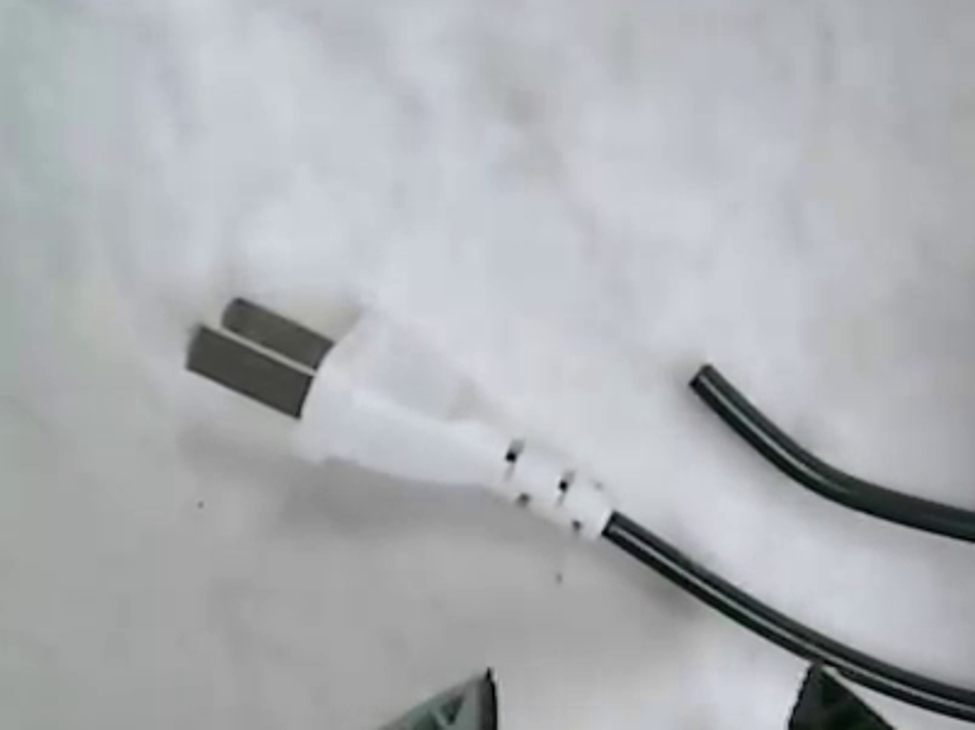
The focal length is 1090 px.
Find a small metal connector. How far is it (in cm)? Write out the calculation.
Position in the image: (263, 355)
Edges: (201, 327), (311, 378)
Apparent size = sqrt((311 - 201)^2 + (378 - 327)^2) = 121 px
Physical size: about 1.5 cm
Distance = focal length * physical size / apparent size = 1090 * 1.5 / 121 = 13.5 cm
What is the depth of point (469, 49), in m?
0.136
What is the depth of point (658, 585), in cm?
14.3
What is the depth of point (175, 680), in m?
0.156
